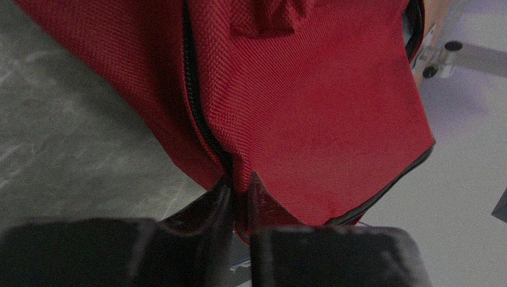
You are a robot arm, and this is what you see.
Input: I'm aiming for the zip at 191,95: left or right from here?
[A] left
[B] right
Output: [A]
